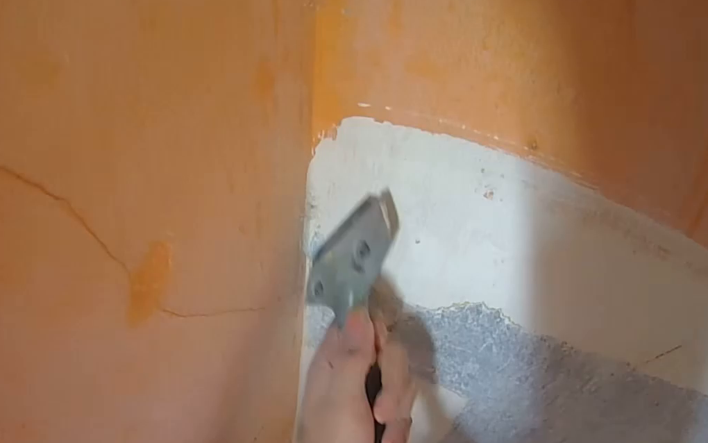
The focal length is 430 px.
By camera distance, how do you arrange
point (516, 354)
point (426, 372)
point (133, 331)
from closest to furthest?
1. point (133, 331)
2. point (516, 354)
3. point (426, 372)

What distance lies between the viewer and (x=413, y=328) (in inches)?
13.19

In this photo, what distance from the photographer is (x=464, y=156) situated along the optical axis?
9.35 inches

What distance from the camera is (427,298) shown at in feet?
1.026

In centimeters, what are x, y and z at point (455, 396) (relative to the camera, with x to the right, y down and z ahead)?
(10.1, 15.7, 36.9)

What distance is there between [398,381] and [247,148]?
171 mm

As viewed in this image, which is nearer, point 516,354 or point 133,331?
point 133,331

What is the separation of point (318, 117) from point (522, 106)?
0.119 metres

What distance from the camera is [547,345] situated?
294mm

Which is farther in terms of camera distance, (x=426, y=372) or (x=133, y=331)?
(x=426, y=372)

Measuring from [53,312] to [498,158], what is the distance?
8.73 inches

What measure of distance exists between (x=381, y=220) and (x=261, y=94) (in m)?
0.107

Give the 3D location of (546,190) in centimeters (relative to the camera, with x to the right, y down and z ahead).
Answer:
(11.2, -2.0, 22.9)

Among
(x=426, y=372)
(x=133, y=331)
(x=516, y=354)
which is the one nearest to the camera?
(x=133, y=331)

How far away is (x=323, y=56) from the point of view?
0.225m

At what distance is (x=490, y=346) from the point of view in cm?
31.6

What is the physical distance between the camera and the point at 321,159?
0.270 metres

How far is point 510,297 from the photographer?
0.284 meters

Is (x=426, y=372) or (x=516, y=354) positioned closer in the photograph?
(x=516, y=354)

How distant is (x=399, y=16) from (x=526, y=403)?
0.324m

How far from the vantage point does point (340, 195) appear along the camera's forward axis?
0.283 m

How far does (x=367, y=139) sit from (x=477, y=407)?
10.68 inches

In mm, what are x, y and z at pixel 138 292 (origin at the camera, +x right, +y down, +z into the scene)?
(-78, 25, 140)
